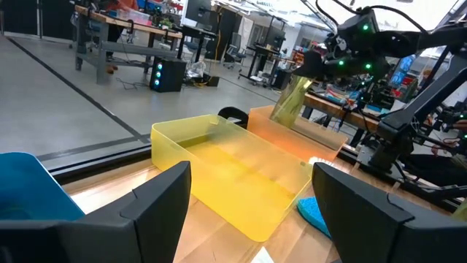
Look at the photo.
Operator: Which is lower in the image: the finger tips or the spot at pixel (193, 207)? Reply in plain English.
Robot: In the image, the spot at pixel (193, 207) appears lower than the finger tips.
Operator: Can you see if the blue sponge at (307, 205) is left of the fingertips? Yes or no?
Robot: no
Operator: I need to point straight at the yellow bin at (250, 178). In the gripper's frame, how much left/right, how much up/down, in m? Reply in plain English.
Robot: To line the gripper up with the yellow bin at (250, 178) in its own frame, it should move 0.019 m right and 0.184 m down.
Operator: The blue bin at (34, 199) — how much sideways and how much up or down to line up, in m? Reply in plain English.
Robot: To aim the arm at the blue bin at (34, 199), jog it 0.224 m left and 0.096 m down.
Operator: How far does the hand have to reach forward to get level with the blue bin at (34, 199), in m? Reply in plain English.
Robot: The forward offset of the blue bin at (34, 199) from the gripper's fingertips along the approach axis is 0.113 m.
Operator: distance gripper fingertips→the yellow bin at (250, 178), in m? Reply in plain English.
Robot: The separation between the fingertips and the yellow bin at (250, 178) measures 0.359 m.
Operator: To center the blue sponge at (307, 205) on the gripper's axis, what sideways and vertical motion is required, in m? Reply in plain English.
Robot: To center the blue sponge at (307, 205) on the tool axis, the gripper moves 0.112 m right and 0.196 m down.
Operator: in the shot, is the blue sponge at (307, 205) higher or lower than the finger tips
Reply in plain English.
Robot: The blue sponge at (307, 205) is lower in the shot.
